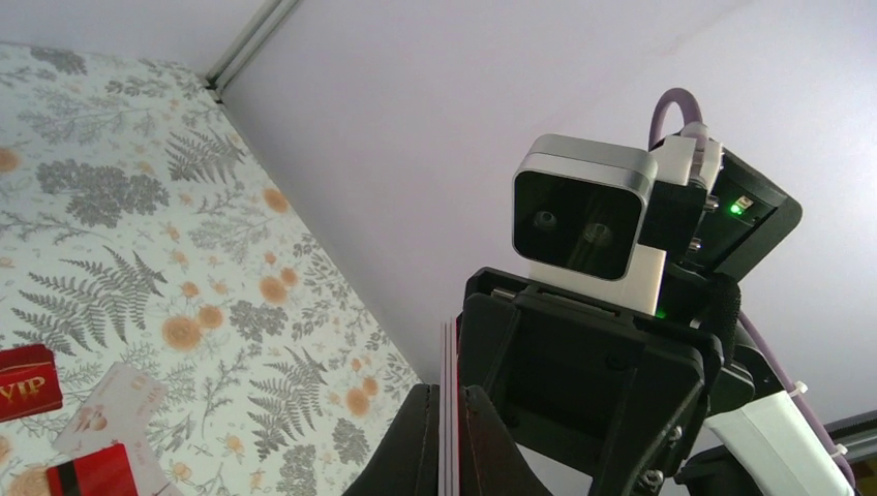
Measure the width of the white VIP card @ column 111, row 419 from the image. Give it in mm. Tell me briefly.
=> Somewhere near 54 mm.
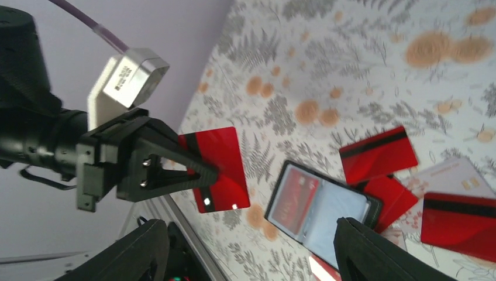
Measure the width of the red credit card @ column 381, row 154 from the image. Give it in mm. Tell me briefly.
=> Somewhere near 51 mm.
